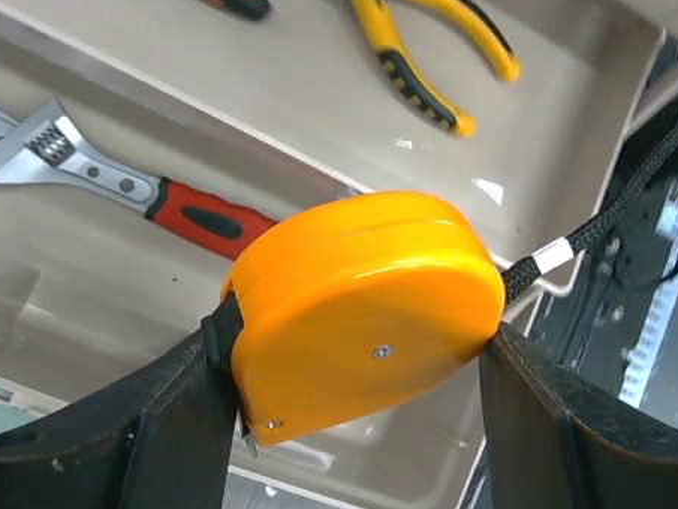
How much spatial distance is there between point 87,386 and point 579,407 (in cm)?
26.5

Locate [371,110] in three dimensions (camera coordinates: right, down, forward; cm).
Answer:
(1.6, -7.0, 28.5)

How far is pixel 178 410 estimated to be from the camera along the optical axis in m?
0.099

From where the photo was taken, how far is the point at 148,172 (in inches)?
14.66

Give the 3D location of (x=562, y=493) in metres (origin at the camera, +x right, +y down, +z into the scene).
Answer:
(0.032, 0.034, 0.081)

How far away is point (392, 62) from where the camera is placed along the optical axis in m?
0.273

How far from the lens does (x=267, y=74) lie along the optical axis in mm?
274

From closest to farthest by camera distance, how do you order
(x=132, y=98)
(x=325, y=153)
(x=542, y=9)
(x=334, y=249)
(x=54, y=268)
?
(x=334, y=249) < (x=132, y=98) < (x=325, y=153) < (x=542, y=9) < (x=54, y=268)

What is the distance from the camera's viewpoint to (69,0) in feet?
0.841

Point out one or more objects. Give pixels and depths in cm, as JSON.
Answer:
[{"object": "red-handled wrench", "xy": [110, 178], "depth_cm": 36.4}, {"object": "orange tape measure", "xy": [364, 306], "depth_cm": 10.3}]

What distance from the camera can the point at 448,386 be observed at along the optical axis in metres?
0.358

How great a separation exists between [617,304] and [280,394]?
1.345 ft

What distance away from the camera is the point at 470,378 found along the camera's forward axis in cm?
34.0

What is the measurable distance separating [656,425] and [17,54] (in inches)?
15.63

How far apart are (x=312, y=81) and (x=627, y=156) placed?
25.8 centimetres

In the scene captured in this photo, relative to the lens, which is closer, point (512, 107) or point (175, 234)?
point (512, 107)

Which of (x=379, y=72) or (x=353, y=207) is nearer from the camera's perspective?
(x=353, y=207)

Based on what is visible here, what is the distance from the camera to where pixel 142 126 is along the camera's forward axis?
0.378 meters
